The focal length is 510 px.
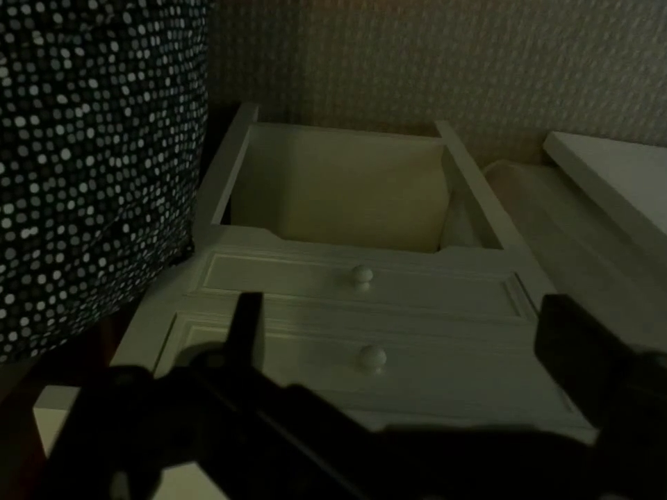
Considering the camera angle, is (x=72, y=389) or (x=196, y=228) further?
(x=196, y=228)

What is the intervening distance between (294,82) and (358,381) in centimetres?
63.0

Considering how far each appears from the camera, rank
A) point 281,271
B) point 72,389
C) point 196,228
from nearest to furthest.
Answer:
point 72,389 < point 281,271 < point 196,228

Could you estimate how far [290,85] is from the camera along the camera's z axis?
860 millimetres

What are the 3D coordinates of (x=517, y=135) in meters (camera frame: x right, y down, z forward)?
(0.314, -0.197, 0.897)

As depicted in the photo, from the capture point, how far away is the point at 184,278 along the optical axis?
0.433 metres

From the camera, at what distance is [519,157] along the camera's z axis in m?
0.917

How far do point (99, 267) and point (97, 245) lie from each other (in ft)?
0.046

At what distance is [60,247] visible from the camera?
26.7 cm

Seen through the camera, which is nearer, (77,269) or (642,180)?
(77,269)

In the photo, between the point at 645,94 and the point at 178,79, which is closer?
the point at 178,79

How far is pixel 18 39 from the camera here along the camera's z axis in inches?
8.80

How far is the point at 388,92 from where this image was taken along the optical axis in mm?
865

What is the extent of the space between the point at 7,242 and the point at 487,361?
323 mm

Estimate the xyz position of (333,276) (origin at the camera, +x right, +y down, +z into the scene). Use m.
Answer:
(-0.001, 0.024, 0.460)

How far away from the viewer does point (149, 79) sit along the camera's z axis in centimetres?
28.6

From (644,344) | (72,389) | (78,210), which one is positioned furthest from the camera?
(644,344)

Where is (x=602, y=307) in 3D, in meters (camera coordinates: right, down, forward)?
(0.293, 0.064, 0.577)

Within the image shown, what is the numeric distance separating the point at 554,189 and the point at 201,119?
23.65 inches

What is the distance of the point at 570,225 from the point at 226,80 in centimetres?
57.9

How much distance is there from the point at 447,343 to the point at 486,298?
76mm

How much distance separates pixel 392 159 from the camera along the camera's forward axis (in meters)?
0.803

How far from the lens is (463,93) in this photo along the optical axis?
0.863 m
